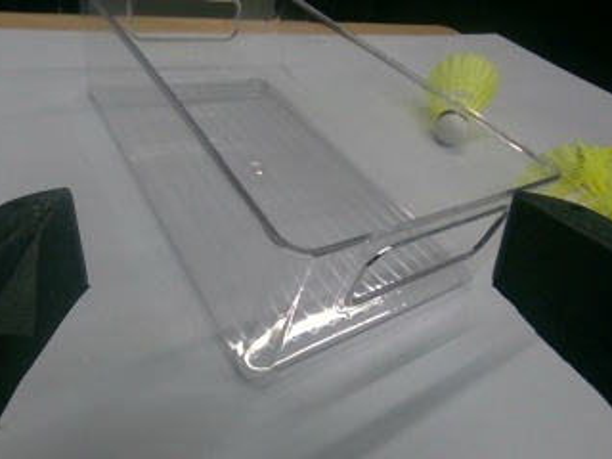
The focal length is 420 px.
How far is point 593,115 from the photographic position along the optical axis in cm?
55.0

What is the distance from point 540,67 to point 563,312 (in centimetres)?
71.4

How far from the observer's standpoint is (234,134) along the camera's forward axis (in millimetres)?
300

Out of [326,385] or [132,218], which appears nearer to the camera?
[326,385]

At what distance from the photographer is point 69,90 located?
0.29m

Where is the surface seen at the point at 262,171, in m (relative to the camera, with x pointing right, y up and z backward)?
(-0.029, 0.039, -0.276)

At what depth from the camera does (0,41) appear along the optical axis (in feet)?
1.05

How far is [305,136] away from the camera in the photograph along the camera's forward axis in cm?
32.4

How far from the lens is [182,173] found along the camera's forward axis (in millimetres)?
252

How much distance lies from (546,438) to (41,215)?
21.0cm

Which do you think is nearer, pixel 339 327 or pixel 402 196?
pixel 339 327

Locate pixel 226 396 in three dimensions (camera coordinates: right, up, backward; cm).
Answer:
(-3.1, -6.5, -15.9)

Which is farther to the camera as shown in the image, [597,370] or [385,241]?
[385,241]

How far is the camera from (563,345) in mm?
79

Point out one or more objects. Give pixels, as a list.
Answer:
- tray (314, 241)

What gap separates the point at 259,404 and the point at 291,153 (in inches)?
7.36

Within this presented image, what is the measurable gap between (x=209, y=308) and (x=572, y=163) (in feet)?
1.08

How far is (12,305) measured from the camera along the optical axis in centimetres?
6.0
